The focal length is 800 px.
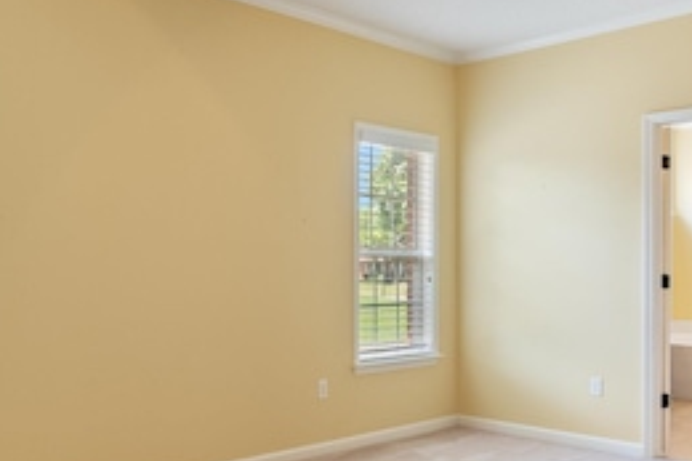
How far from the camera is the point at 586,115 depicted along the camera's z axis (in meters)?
5.50

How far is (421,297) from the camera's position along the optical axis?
5.87 metres

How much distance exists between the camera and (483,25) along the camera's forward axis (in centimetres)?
539

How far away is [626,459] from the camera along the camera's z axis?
5.13m

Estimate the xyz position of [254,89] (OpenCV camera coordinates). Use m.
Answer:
(-0.55, -0.82, 4.68)

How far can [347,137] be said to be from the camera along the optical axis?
527 centimetres

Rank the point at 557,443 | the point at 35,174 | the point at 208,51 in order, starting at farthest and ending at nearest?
the point at 557,443
the point at 208,51
the point at 35,174

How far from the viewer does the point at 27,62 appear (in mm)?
3618

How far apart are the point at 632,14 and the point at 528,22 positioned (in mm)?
616

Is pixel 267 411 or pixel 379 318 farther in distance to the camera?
pixel 379 318

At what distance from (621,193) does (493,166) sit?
95 cm

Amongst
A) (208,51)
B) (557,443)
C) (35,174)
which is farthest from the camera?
(557,443)

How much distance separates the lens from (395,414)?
553 centimetres

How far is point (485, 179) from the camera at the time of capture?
19.7ft

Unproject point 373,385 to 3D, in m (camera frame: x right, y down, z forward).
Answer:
(0.17, 1.04, 5.38)

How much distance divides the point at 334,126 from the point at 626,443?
275cm

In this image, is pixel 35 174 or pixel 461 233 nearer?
pixel 35 174

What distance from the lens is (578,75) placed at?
555 cm

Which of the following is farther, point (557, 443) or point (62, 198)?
point (557, 443)

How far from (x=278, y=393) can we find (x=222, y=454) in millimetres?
523

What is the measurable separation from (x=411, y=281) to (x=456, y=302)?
1.51 ft

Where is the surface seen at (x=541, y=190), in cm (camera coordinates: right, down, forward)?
(133, -27, 571)

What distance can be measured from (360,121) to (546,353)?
2039 millimetres
